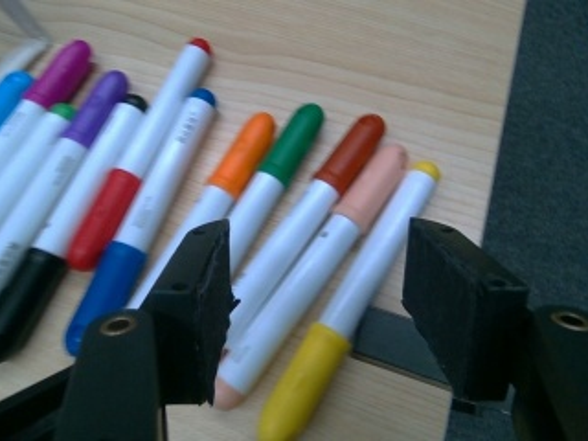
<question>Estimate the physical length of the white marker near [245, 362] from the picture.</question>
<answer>Tip to tip, the white marker near [245, 362] measures about 137 mm.</answer>
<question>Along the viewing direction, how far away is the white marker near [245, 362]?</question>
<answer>The depth at the white marker near [245, 362] is 153 mm.</answer>
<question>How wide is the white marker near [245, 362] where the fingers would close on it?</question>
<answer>Edge to edge, the white marker near [245, 362] spans 15 mm.</answer>
